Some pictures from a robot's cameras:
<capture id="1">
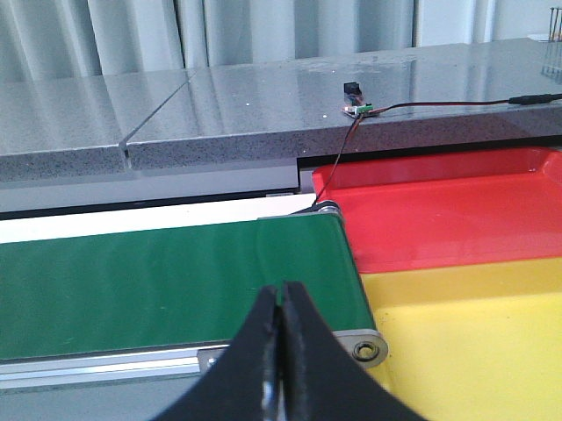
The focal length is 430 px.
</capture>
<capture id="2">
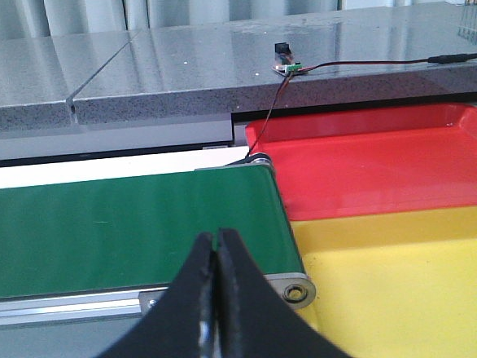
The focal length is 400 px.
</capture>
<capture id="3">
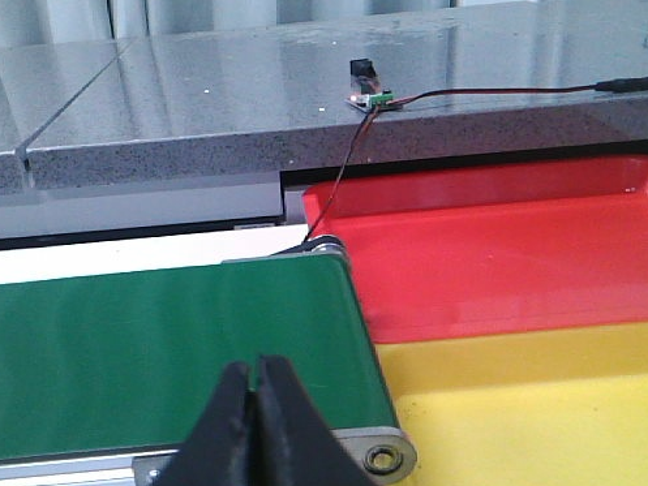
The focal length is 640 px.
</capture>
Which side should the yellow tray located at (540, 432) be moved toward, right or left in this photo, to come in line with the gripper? left
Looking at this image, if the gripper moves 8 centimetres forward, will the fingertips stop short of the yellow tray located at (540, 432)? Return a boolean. true
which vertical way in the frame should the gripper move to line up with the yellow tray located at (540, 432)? down
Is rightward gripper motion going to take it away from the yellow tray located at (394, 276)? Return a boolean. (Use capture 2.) false
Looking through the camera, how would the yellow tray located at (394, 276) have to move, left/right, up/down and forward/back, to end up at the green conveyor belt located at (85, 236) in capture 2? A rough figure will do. left by 25 centimetres / up by 4 centimetres / back by 2 centimetres
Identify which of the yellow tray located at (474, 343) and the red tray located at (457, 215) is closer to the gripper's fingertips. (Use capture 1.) the yellow tray
